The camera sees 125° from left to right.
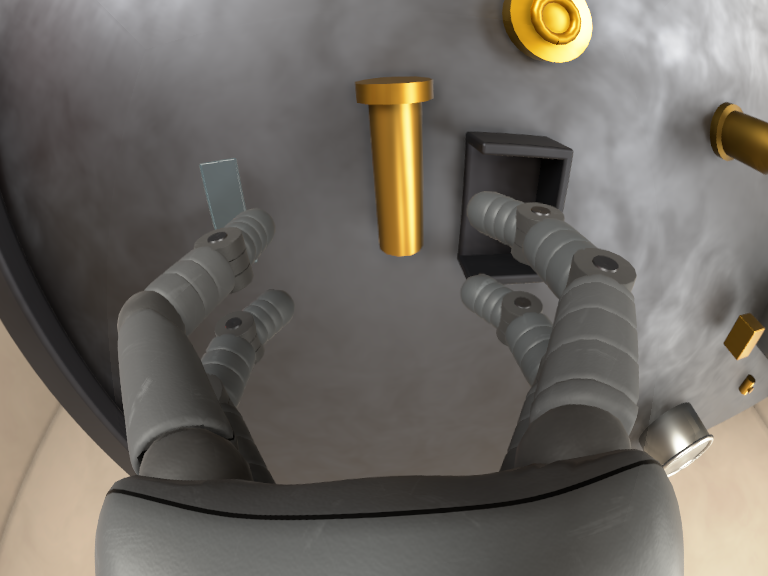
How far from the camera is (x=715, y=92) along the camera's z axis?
162 millimetres

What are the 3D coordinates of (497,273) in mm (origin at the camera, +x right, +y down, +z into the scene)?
(72, -9, 215)

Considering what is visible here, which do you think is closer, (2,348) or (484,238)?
(484,238)

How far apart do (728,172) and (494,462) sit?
1.490ft

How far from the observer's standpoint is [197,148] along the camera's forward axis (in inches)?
7.35

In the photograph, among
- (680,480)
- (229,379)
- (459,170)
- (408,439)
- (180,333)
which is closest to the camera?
(180,333)

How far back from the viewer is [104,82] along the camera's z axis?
0.150 m

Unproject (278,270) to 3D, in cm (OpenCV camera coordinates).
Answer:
(-7.5, -1.2, 24.2)

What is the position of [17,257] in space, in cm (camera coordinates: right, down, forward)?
(-33.6, -2.8, 19.7)

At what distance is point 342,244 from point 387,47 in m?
0.128

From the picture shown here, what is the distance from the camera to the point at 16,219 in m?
0.190

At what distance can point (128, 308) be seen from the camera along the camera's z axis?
0.231 feet

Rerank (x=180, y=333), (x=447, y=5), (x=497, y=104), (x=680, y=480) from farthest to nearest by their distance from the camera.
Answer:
(x=680, y=480) → (x=497, y=104) → (x=447, y=5) → (x=180, y=333)

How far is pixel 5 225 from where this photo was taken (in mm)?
179

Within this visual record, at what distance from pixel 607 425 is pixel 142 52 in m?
0.264

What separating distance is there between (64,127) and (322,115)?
196 millimetres

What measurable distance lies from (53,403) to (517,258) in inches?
92.70

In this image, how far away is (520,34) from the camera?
0.483ft

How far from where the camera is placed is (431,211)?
223 mm

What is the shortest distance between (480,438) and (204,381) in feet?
1.316

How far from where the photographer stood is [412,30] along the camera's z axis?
157mm

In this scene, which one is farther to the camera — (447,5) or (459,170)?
(459,170)

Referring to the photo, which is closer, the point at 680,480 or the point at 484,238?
the point at 484,238
